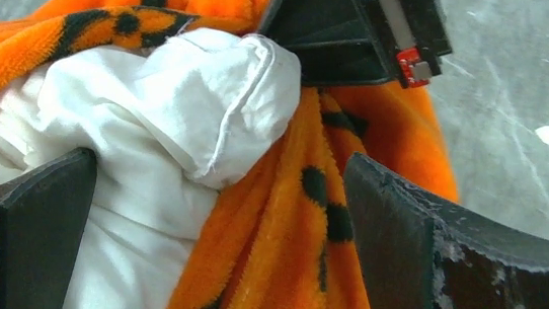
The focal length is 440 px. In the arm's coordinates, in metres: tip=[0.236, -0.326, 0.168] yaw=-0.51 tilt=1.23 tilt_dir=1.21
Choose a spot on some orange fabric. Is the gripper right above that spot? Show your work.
Orange fabric: pixel (270, 290)
Going straight down, the gripper lands at: (217, 156)
Offset right in the picture ≈ 0.014 m
Offset up in the picture ≈ -0.043 m
Picture right, in the arm's axes = (cos(yaw), sin(yaw)) = (cos(-0.51), sin(-0.51)) = (0.873, -0.488)
Picture up, in the arm's axes = (-sin(yaw), cos(yaw)) = (0.488, 0.873)
Move = offset right * picture right + offset up * picture up = 0.014 * (0.873, -0.488) + (-0.043) * (0.488, 0.873) = (-0.009, -0.044) m
Goal = tip + move = (0.236, -0.326) + (-0.009, -0.044) = (0.227, -0.370) m
Distance to move = sqrt((-0.009)^2 + (-0.044)^2) = 0.045 m
Lined up (within 0.02 m)? 0.045 >= 0.02, so no
